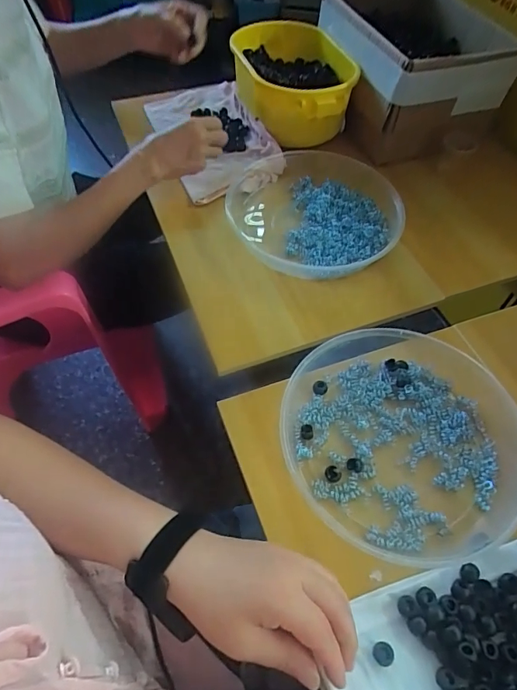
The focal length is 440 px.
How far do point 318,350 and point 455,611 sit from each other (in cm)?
25.3

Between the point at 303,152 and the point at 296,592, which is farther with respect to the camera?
the point at 303,152

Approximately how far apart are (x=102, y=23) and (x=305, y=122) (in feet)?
1.112

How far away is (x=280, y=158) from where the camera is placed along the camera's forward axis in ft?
2.083

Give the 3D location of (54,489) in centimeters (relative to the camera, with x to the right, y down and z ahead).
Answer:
(-16.0, 11.3, 34.9)

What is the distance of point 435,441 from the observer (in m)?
0.441

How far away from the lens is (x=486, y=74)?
2.002 feet

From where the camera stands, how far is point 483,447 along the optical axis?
43.8cm

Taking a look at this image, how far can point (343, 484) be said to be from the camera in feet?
1.368

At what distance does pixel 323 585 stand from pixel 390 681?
9.2cm

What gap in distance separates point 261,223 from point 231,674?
522 mm

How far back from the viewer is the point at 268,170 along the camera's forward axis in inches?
25.24

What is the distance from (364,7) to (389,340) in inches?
25.88

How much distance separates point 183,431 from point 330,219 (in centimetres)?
59.5

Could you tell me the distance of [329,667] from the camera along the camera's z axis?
31.5 cm

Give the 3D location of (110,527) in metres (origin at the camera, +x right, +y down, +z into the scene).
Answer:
(-0.111, 0.137, 0.333)

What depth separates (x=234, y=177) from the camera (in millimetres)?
631

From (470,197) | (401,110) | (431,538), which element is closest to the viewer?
(431,538)

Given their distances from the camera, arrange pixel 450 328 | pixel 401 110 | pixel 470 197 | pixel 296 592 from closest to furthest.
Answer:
pixel 296 592 < pixel 450 328 < pixel 401 110 < pixel 470 197

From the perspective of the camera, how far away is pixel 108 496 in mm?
354

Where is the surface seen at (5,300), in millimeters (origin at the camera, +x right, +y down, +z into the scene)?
(-328, -58, 576)

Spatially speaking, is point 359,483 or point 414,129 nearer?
point 359,483

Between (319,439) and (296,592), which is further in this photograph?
(319,439)
